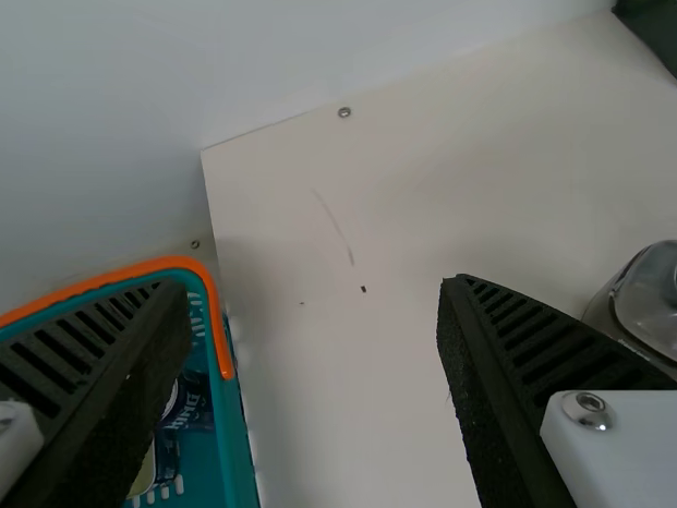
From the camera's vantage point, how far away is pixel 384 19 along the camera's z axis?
0.404m

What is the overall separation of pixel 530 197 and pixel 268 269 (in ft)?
0.829

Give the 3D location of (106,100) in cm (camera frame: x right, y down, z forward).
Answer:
(-22.0, -14.5, 40.0)

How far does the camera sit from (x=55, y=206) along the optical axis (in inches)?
19.43

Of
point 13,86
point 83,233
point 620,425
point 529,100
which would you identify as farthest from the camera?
point 83,233

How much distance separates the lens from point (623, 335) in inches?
8.94

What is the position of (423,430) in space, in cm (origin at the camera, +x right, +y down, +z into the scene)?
(6.6, 13.6, 32.8)

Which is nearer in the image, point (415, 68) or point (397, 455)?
point (397, 455)

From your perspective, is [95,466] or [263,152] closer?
[95,466]

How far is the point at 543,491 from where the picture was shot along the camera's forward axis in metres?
0.060

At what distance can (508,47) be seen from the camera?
46.2cm

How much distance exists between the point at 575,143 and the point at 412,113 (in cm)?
16.1

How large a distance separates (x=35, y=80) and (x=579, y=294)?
0.497m

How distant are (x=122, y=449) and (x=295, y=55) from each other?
15.93 inches

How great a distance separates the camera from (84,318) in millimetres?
98

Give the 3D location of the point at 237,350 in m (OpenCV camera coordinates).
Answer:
(-0.091, 0.086, 0.382)

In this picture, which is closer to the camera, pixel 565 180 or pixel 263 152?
pixel 565 180

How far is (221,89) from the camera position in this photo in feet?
1.390

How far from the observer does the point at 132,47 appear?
0.365m

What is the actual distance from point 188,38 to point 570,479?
0.416 m

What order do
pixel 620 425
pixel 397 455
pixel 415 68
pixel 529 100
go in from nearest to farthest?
pixel 620 425 → pixel 397 455 → pixel 529 100 → pixel 415 68

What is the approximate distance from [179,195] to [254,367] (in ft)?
0.882

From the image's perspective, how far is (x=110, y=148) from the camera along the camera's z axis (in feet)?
1.468
